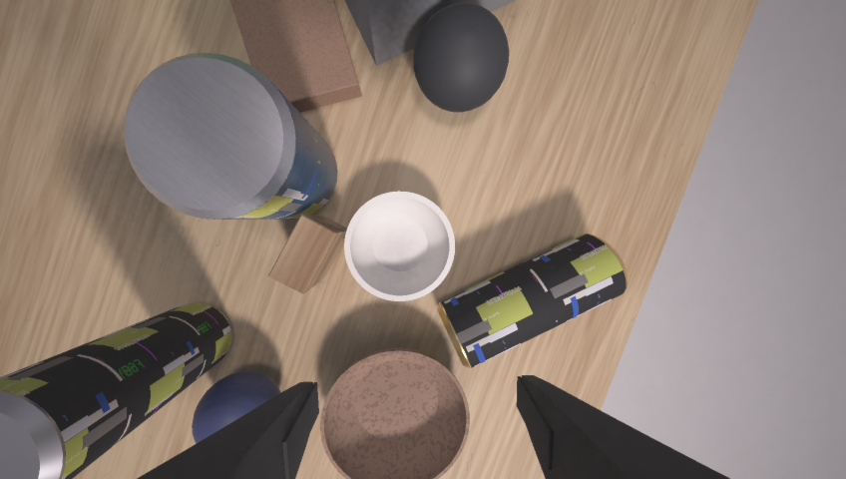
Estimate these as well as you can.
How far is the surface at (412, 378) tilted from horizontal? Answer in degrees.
0
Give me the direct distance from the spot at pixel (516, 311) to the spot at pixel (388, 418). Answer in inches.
6
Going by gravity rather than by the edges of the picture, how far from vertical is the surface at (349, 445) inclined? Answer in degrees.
35
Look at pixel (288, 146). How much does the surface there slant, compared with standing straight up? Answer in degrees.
45
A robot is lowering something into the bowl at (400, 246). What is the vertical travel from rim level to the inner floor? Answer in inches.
1
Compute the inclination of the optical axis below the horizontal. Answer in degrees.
84
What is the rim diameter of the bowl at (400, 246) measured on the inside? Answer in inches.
3
